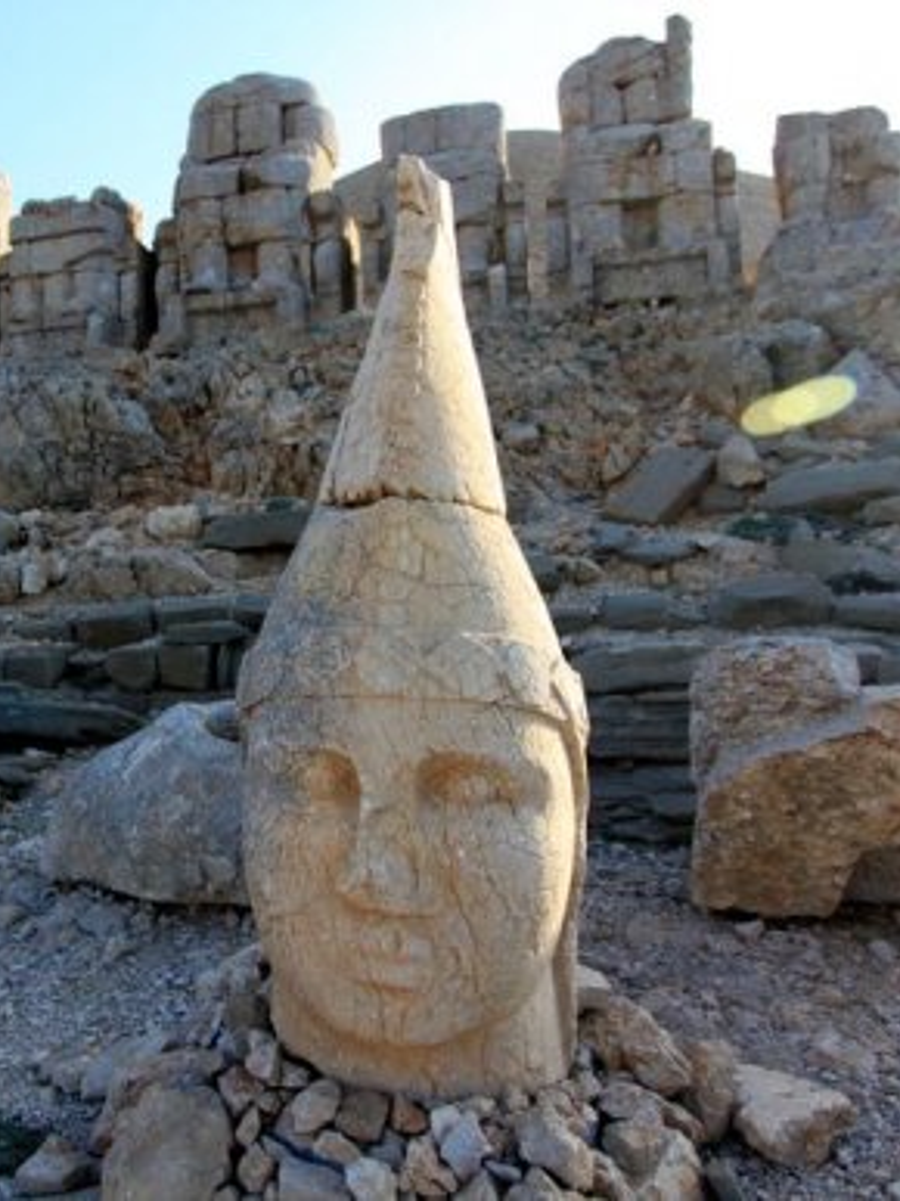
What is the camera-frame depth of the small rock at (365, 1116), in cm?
283.6
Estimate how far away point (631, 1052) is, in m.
3.209
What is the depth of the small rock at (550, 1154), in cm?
271.9
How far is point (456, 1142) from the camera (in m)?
2.727
